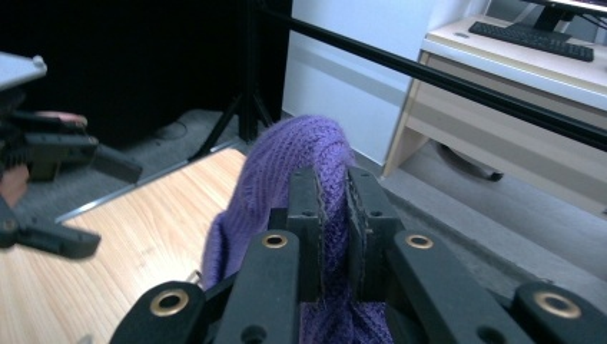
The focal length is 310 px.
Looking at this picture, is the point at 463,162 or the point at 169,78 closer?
the point at 169,78

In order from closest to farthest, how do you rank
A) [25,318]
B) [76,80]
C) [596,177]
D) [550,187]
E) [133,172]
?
[133,172]
[25,318]
[596,177]
[550,187]
[76,80]

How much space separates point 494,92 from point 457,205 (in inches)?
29.98

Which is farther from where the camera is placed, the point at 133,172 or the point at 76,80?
the point at 76,80

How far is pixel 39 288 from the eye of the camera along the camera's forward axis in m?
0.437

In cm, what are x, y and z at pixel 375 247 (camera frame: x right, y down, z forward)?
(1.8, 1.9, 7.8)

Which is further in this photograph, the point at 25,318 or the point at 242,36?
the point at 242,36

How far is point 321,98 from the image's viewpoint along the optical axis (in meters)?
1.660

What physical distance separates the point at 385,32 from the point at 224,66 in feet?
3.168

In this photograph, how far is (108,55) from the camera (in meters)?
1.312

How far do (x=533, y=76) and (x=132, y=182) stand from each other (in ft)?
3.967

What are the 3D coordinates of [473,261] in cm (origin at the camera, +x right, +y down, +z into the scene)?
(68.9, 35.7, 124.5)

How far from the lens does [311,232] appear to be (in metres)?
0.078

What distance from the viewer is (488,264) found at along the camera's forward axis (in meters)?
1.239

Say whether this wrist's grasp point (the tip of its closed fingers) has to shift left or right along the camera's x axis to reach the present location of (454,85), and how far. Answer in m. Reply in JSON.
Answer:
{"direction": "right", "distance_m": 0.435}

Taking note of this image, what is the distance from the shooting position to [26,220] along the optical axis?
0.189 m

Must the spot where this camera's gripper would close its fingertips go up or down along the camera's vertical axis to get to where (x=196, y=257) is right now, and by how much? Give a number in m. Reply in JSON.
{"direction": "down", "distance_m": 0.128}

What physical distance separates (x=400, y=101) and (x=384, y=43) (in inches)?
9.83

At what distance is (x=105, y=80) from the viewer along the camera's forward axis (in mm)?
1356

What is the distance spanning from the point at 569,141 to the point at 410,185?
66.6 cm

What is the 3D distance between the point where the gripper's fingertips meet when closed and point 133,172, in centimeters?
23.6

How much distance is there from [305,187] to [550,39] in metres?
1.589

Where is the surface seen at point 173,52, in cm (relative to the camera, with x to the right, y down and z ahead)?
(-63.5, -59.7, 153.1)

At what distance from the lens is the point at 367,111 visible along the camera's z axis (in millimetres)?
1500

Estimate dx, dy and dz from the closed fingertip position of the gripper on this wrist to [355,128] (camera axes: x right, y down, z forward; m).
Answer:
(0.266, -0.238, 1.486)

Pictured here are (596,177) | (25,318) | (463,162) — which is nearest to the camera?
(25,318)

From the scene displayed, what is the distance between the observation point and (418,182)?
5.237 feet
